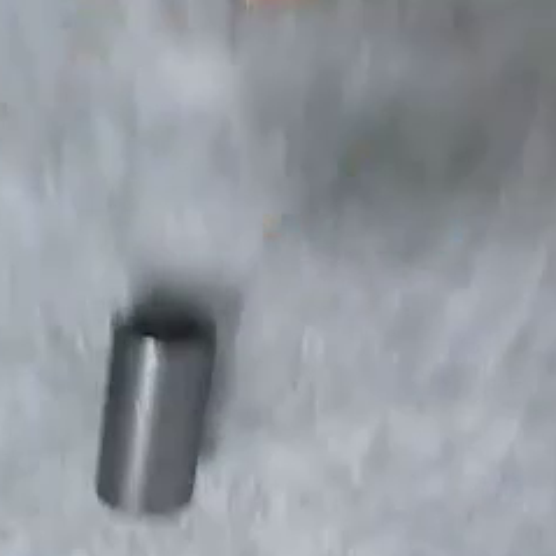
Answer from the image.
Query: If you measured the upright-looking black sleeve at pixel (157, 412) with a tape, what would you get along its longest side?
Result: Approximately 4.0 centimeters
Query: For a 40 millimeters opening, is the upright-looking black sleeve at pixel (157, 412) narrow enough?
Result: Yep
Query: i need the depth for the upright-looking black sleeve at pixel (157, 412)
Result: Approximately 17.5 centimeters
